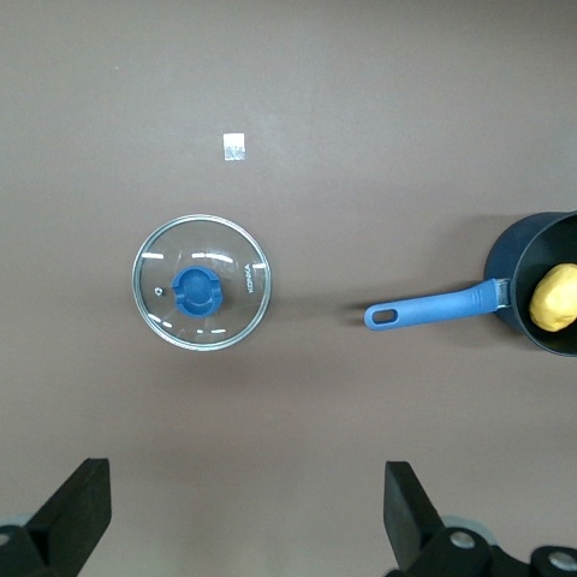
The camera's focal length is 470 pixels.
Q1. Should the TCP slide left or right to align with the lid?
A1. left

